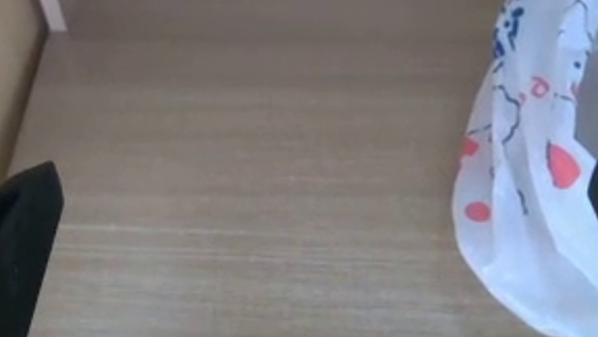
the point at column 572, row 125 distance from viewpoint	391 millimetres
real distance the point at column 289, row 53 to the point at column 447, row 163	158 millimetres
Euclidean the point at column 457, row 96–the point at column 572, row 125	168 millimetres
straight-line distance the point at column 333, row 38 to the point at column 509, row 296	271 millimetres
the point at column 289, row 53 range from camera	571 millimetres
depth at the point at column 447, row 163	513 millimetres
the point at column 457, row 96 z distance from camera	553 millimetres
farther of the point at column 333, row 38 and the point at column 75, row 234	the point at column 333, row 38
